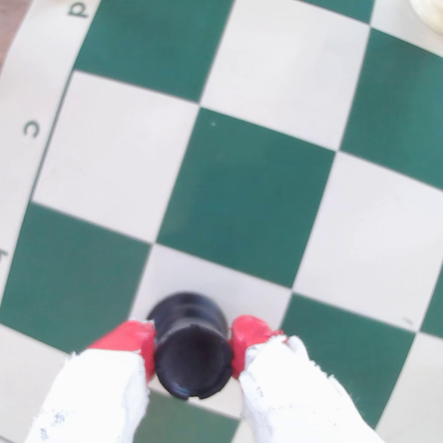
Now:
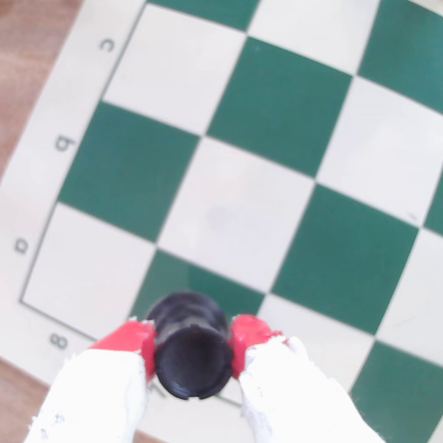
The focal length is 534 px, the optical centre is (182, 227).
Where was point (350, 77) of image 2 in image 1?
[332, 154]
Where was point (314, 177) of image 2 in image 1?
[290, 286]
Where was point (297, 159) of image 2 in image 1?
[269, 266]
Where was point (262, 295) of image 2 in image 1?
[235, 419]
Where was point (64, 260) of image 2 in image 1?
[14, 384]
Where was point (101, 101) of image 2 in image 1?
[31, 202]
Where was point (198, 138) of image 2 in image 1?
[148, 246]
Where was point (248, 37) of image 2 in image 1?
[201, 109]
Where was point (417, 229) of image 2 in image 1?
[413, 335]
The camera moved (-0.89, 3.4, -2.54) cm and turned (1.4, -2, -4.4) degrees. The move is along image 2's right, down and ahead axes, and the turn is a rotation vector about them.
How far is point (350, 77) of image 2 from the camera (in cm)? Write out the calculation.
Same point in image 1: (332, 154)
Lens distortion: too large to triangulate
Estimated depth ≈ 14.8 cm
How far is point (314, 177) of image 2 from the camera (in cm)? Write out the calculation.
Same point in image 1: (290, 286)
Lens distortion: small
With the camera's turn undone = (290, 286) rotated by (-1.4, 2, 4.4) degrees = (304, 309)
Parallax in y = 309 − 177 = 132 px
Pixels from centre = 309 − 227 = 82 px
Depth = (focal length × move down − pixels from centre × move ahead) / parallax = (534 × 3.4 − 82 × (-2.54)) / 132 = (1815.6 − (-208.28)) / 132 = 2023.88 / 132 = 15.3 cm
